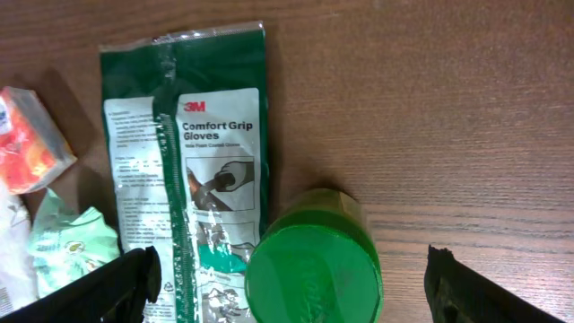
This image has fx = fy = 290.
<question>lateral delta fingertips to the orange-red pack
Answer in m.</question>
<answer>0.198 m left.</answer>
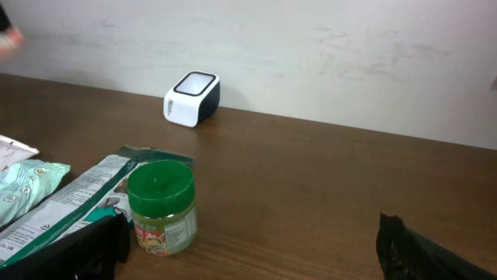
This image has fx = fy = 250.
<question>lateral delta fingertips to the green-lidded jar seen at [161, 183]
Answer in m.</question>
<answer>0.086 m left.</answer>
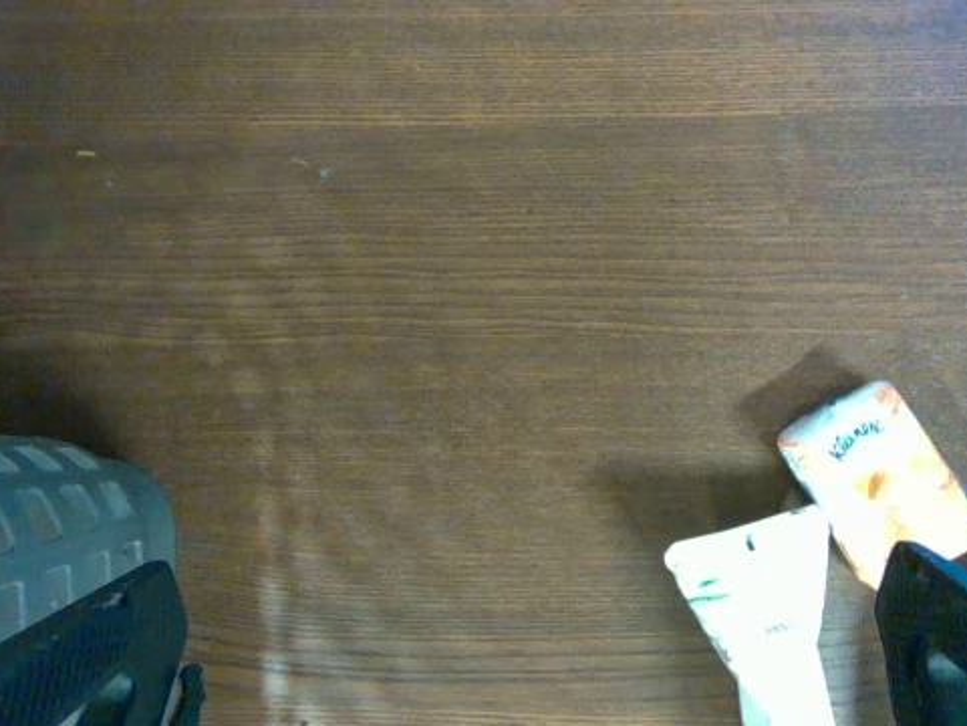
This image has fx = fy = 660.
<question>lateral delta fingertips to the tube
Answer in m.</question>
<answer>0.095 m right.</answer>
